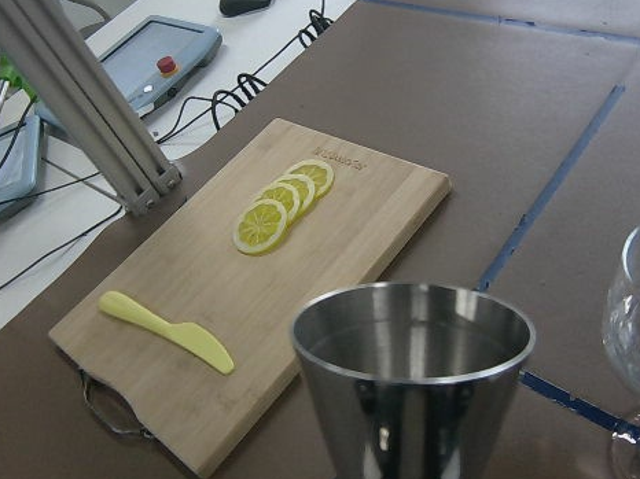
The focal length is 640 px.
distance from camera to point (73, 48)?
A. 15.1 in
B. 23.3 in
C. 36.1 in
B. 23.3 in
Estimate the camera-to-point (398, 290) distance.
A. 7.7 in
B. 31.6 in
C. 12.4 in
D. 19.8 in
A. 7.7 in
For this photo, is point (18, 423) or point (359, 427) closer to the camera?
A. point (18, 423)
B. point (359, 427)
B. point (359, 427)
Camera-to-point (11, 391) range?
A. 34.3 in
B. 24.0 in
B. 24.0 in
